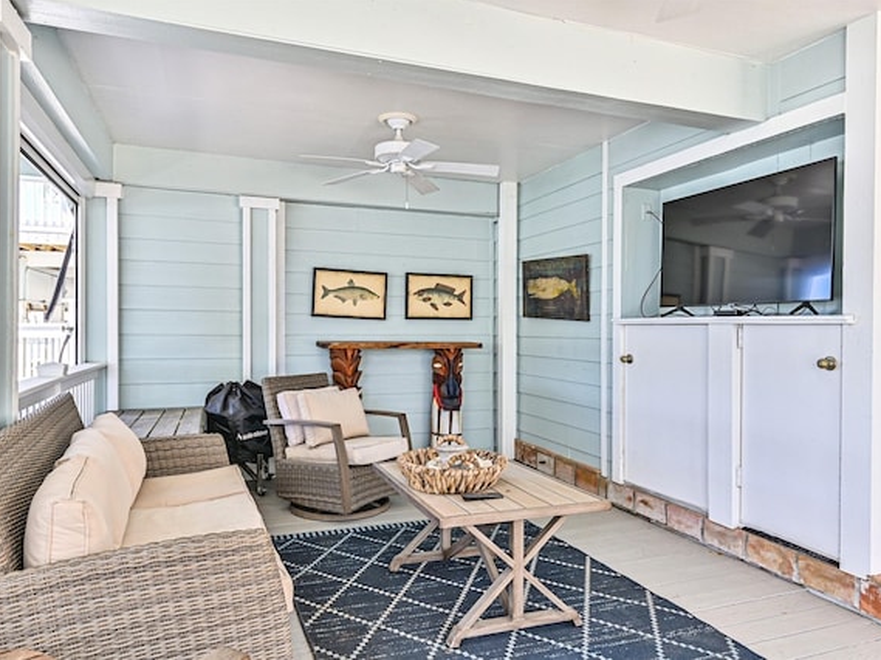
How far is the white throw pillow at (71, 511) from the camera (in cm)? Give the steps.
Opposite edges: (76, 455), (76, 557)
Physical size: about 28.1 cm
Apparent size = 557 - 455 = 102 px
Focal length: about 630 px
Distance from the camera = focal length * physical size / apparent size = 630 * 28.1 / 102 = 173.6 cm
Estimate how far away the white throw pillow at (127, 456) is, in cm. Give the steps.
Opposite edges: (96, 417), (140, 488)
Physical size: about 37.2 cm
Apparent size = sqrt((140 - 96)^2 + (488 - 417)^2) = 84 px
Distance from the camera = focal length * physical size / apparent size = 630 * 37.2 / 84 = 279.0 cm
